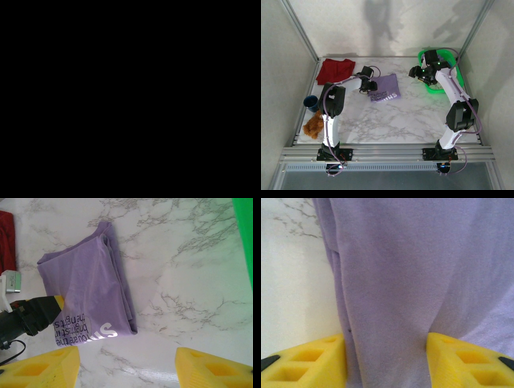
So which is further, point (81, 223) or point (114, 296)?
Point (81, 223)
What is the distance between the camera and the lavender t-shirt at pixel (91, 289)?
31 cm
Any idea how far the lavender t-shirt at pixel (91, 289) is from point (188, 286)?
18 cm
Range to point (188, 286)?
25 cm
Calculate the distance from point (4, 288) to point (81, 223).
20 cm
How do point (84, 266) and point (31, 226) compare, which is closer to the camera?
Point (84, 266)
